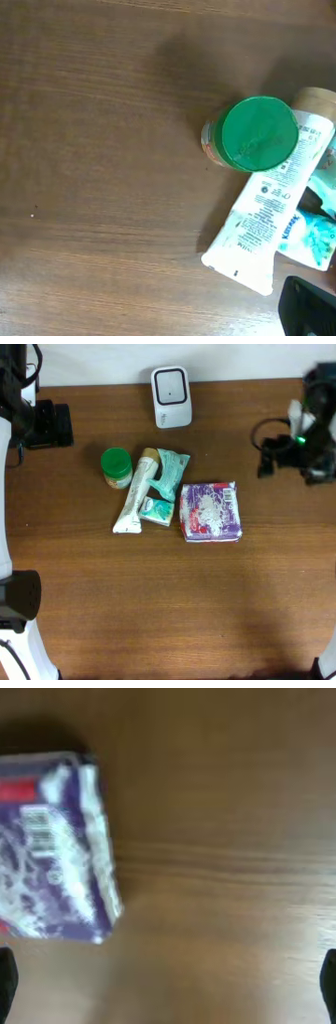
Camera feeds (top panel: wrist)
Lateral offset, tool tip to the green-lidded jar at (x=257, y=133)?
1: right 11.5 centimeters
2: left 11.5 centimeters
1
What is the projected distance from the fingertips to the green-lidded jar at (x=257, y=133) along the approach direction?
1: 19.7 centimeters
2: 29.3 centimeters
1
